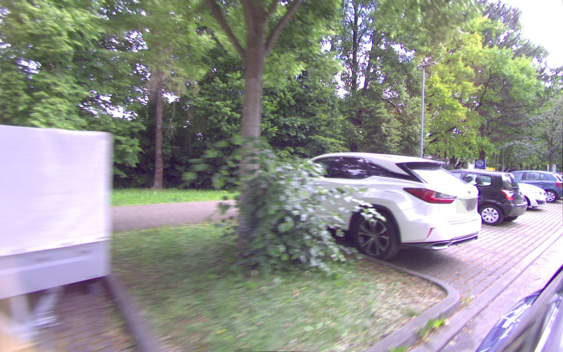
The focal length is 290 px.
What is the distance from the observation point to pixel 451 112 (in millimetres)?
23401

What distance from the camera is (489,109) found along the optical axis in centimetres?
2560

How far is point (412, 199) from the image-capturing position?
418cm

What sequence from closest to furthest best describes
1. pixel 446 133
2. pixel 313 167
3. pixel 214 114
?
pixel 313 167 → pixel 214 114 → pixel 446 133

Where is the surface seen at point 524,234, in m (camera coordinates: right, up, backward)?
(5.73, -1.39, -6.75)

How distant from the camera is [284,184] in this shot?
12.2 ft

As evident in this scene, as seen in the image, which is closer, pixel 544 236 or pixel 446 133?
pixel 544 236

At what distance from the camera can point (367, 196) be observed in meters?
4.66

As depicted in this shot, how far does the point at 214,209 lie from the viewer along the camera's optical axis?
15.5 ft

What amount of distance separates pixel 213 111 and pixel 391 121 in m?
10.7

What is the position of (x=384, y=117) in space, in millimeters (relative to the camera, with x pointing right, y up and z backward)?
(6499, 3246, -17766)

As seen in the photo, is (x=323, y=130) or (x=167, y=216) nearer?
(x=167, y=216)

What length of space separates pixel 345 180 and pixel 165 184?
1325 cm

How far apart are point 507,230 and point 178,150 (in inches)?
560

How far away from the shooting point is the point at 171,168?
16.2 meters

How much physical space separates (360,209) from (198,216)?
3886 mm

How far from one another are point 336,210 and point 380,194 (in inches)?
37.9

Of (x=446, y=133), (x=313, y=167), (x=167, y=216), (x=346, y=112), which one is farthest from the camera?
(x=446, y=133)

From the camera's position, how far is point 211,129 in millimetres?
17323

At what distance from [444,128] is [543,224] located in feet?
70.3

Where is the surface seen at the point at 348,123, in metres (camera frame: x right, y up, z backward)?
(4.38, 2.95, -18.01)

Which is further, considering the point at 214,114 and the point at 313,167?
the point at 214,114

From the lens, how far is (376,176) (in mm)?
4703
